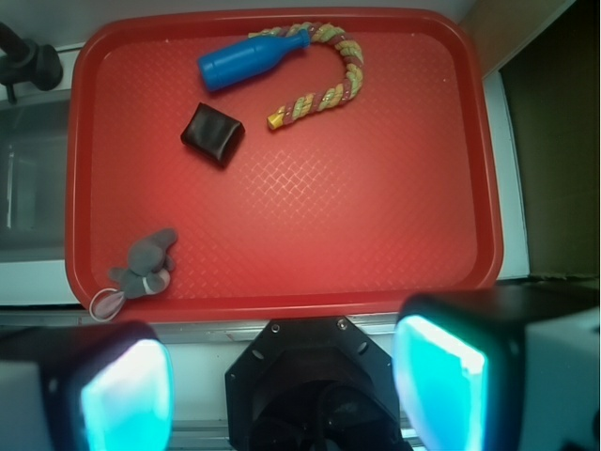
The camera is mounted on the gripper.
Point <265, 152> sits 30 cm from the camera.
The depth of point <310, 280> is 29 cm.
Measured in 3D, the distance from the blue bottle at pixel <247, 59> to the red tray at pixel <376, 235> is 21 cm.
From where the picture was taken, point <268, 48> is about 29 cm away.
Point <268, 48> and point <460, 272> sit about 28 cm from each other.
